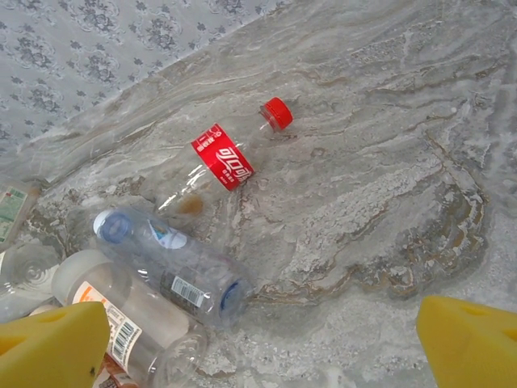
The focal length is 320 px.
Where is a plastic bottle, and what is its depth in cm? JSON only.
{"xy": [158, 343], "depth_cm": 23.1}
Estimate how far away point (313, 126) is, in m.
0.327
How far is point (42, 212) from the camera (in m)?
0.436
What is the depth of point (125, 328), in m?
0.236
